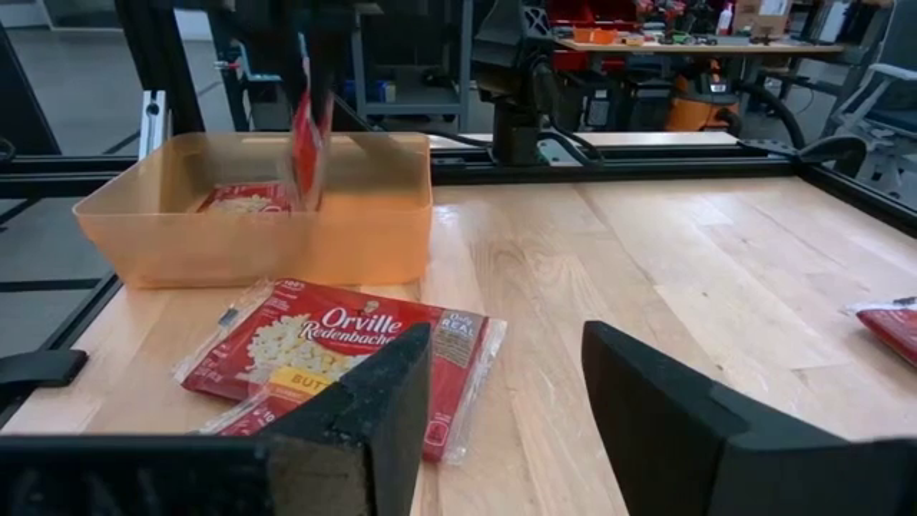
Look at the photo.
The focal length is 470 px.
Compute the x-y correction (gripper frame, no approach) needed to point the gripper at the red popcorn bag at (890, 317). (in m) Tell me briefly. Go 0.287m right and 0.093m down.
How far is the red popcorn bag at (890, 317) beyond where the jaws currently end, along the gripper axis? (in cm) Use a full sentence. To be level with the red popcorn bag at (890, 317), the gripper must still advance 19.1cm.
